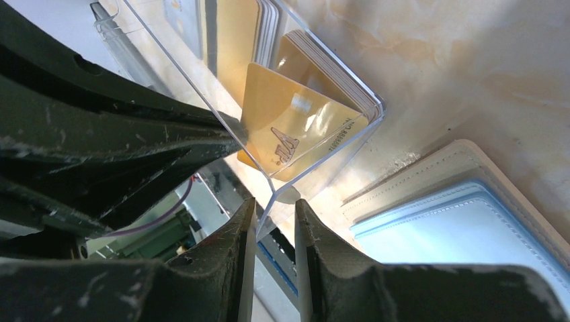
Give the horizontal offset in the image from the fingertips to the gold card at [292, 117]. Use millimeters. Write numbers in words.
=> Right seven millimetres.
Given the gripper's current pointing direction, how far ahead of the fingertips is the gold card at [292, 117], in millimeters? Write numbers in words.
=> Twenty-four millimetres.
